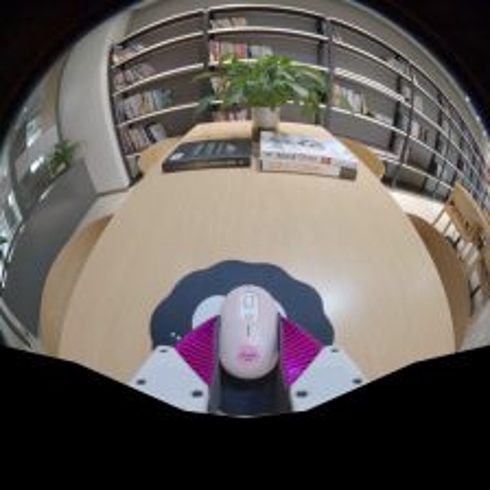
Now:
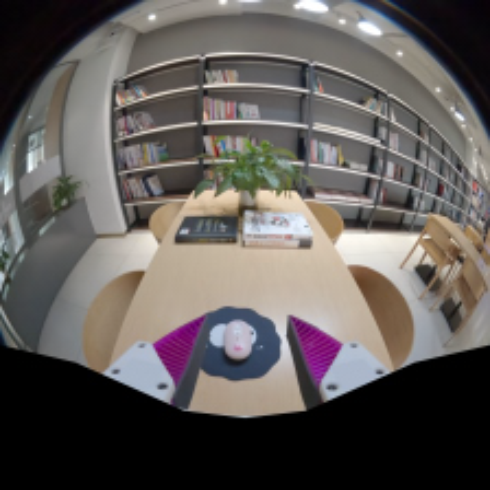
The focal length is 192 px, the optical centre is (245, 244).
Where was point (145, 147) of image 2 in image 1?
[146, 96]
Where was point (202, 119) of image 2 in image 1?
[208, 60]
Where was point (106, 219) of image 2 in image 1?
[107, 176]
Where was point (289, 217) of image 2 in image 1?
[322, 141]
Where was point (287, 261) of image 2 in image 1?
[328, 192]
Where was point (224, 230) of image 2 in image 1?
[232, 151]
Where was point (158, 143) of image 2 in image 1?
[160, 90]
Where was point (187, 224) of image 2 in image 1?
[181, 149]
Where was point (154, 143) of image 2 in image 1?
[156, 90]
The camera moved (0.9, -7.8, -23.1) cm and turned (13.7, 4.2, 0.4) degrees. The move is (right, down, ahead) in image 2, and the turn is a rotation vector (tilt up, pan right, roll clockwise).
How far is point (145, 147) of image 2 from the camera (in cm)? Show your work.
Same point in image 1: (146, 96)
Lens distortion: too large to triangulate
Estimated depth ≈ 177.8 cm
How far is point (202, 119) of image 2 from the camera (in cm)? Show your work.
Same point in image 1: (208, 60)
Lens distortion: too large to triangulate
Estimated depth ≈ 157.6 cm
